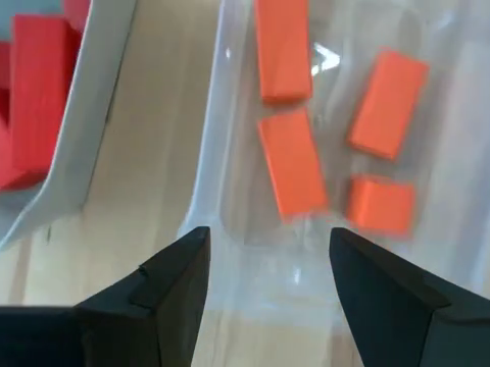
Operator: Edge to edge, how wide is the orange block at [399, 76] in centimetres? A rough figure will do.
Robot: 3 centimetres
Operator: The orange-red block at [290, 80] — depth in centimetres? A rough figure will do.
Robot: 19 centimetres
Operator: Tell me the distance from the viewpoint to the orange block at [399, 76]. Report lengths in centimetres. A rough figure will do.
Robot: 19 centimetres
Operator: How long is the orange block at [399, 76], as best you can tell in centimetres? A rough figure will do.
Robot: 6 centimetres
